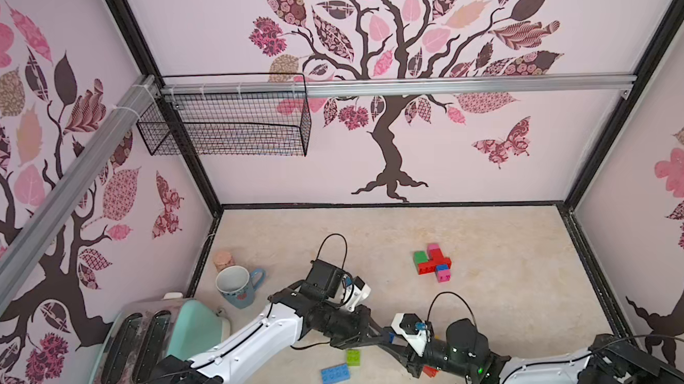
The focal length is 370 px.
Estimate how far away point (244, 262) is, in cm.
109.4
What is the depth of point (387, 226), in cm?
118.9
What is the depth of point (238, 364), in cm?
48.0
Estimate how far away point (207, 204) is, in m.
1.213
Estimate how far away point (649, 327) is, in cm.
94.2
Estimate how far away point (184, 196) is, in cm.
108.8
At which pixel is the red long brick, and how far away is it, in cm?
(424, 268), 106.1 cm
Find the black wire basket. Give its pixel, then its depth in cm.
(214, 109), 94.0 cm
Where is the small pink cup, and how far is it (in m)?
(222, 260), 0.956 m
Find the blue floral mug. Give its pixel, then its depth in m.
(235, 284), 0.979 m
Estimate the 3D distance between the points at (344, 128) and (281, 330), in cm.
67.7
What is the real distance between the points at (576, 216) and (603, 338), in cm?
87.5
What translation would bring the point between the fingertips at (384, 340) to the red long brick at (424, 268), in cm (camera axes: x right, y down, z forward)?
11.8, -13.6, 26.0
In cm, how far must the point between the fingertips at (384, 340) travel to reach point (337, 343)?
10.5
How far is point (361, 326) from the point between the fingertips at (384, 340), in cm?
10.7
